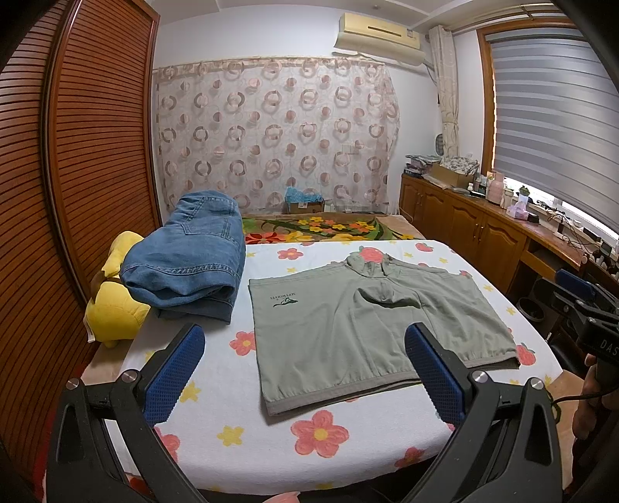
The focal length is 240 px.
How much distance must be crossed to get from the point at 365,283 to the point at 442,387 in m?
0.339

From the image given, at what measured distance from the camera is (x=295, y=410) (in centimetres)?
20.8

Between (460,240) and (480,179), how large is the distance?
0.618 metres

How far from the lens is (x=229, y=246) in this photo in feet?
1.154

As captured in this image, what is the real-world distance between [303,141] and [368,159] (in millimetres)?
636

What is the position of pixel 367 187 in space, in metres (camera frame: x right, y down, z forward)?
(0.626, -0.702, 2.191)

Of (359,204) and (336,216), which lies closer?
(336,216)

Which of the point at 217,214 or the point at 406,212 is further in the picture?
the point at 406,212

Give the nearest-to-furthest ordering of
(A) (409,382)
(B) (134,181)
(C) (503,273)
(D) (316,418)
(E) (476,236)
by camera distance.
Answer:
(D) (316,418) → (A) (409,382) → (B) (134,181) → (C) (503,273) → (E) (476,236)

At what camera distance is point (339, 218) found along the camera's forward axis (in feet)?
5.058

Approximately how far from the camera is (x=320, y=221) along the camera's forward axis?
1477 mm

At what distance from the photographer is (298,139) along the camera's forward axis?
1962mm

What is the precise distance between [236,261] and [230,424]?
229mm

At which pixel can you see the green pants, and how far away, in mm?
[371,329], 308 mm

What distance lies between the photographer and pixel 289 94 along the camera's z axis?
1761 millimetres

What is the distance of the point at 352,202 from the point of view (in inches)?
88.46

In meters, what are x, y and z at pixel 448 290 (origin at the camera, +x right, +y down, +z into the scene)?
(0.266, 0.056, 0.377)

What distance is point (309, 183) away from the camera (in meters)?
2.146

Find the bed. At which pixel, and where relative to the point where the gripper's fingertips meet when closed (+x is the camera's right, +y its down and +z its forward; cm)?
(240, 422), offset (-6.2, 12.7, 6.1)
